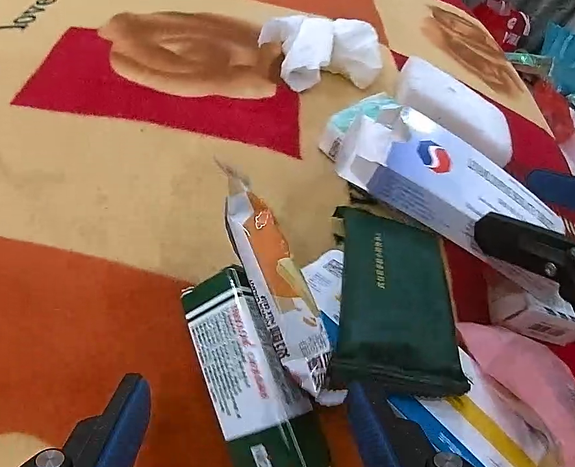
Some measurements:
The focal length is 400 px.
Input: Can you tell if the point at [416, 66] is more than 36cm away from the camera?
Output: No.
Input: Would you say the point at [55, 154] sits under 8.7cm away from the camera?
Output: No.
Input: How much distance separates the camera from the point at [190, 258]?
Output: 15.7cm.
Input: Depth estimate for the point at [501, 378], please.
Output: 13.2cm.
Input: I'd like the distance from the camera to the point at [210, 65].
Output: 22.8cm.
